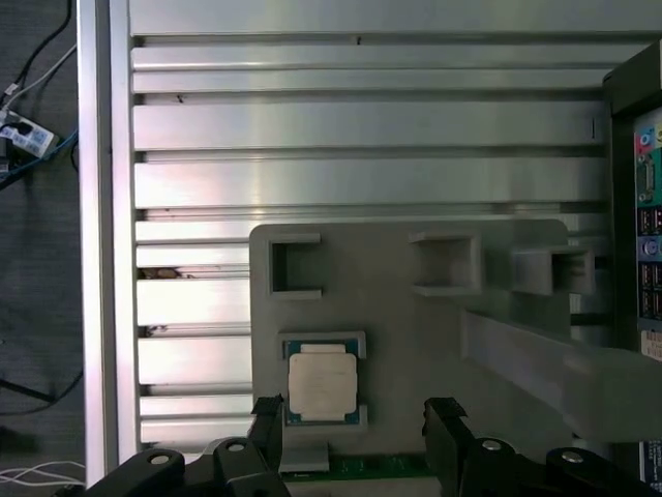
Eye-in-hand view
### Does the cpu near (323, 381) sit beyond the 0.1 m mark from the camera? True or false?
True.

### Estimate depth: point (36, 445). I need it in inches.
Around 42.8 in.

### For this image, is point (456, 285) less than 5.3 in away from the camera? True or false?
False.

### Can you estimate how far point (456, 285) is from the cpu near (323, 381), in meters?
Around 0.103 m.

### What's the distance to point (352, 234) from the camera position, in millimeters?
Around 275 mm.

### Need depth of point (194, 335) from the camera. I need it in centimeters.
Around 27.9 cm.

